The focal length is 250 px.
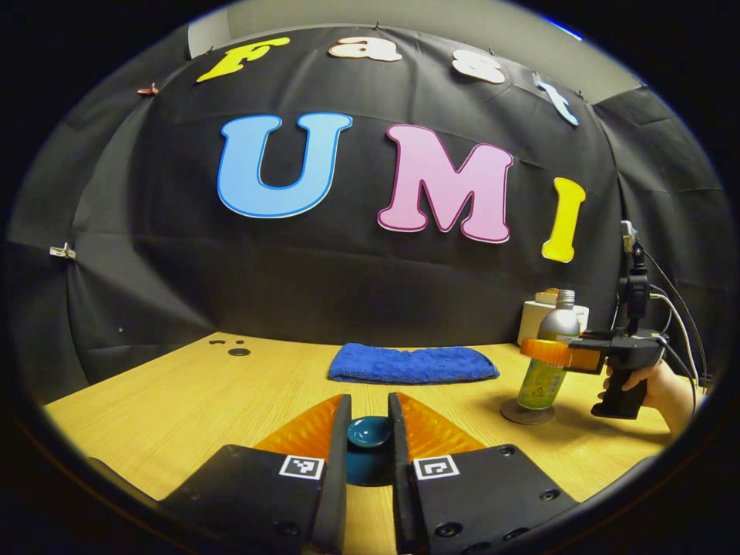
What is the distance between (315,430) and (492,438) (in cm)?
27.3

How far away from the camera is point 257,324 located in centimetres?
58.1

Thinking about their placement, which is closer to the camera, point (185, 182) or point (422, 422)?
point (422, 422)

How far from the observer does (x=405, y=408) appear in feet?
0.361

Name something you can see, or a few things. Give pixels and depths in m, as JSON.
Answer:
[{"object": "worktop", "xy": [186, 401], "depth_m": 0.240}, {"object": "round dark coaster", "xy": [528, 415], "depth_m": 0.252}, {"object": "folded blue towel", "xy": [412, 364], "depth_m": 0.468}, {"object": "dark teal teacup lid", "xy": [369, 434], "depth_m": 0.096}]

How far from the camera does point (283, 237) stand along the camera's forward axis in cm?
53.6

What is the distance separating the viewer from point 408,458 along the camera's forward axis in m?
0.065

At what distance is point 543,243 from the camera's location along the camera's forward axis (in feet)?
1.968

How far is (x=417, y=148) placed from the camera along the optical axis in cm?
52.8

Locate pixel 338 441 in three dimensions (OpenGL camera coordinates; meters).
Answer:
(-0.013, -0.075, -0.078)

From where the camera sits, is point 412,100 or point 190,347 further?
point 412,100

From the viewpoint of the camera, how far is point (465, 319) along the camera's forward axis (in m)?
0.624

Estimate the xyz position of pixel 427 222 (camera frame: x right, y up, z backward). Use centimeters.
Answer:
(13.7, 15.0, -56.4)

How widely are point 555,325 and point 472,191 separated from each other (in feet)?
1.459

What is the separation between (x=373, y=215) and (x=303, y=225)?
0.532 ft

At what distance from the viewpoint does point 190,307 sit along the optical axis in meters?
0.542

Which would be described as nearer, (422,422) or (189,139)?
(422,422)

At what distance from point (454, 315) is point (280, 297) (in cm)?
44.6
